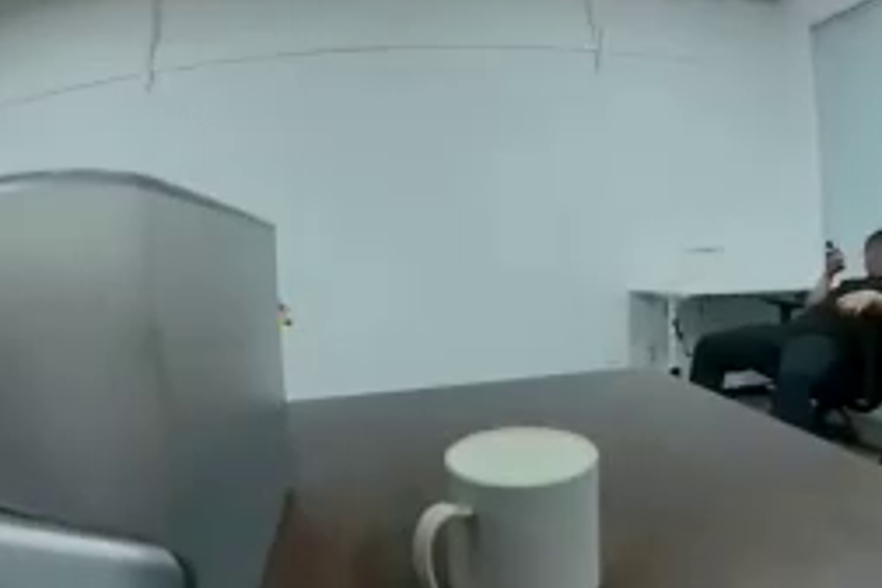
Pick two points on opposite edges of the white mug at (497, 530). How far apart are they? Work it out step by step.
True span ~ 9.8 cm
Edge pixels: (414, 530), (600, 530)
Span in the image = 600 - 414 = 186 px
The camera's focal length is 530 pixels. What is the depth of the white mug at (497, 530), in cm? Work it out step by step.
Distance = focal length * true span / span in the image = 530 * 9.8 / 186 = 27.9 cm
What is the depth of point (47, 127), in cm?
231.2
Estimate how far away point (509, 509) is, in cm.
25.4
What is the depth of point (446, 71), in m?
2.634
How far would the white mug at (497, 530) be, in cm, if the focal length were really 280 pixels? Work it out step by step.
Distance = focal length * true span / span in the image = 280 * 9.8 / 186 = 14.8 cm
